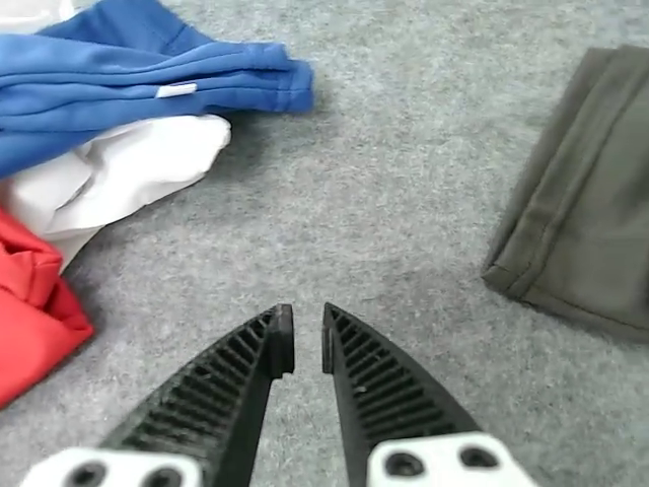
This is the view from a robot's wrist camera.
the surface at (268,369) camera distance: 117 mm
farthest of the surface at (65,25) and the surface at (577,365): The surface at (65,25)
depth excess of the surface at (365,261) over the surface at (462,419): 129 mm
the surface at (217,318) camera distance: 210 mm
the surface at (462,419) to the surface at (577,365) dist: 136 mm
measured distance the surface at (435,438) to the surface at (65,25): 254 mm
